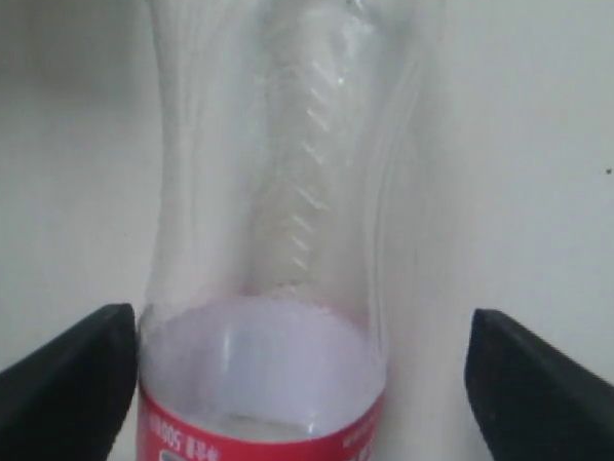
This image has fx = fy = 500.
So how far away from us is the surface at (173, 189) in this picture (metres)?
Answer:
0.160 metres
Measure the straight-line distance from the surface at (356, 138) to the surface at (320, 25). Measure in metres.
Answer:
0.033 metres
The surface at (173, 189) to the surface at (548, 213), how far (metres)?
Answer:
0.111 metres
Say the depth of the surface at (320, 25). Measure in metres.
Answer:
0.138 metres
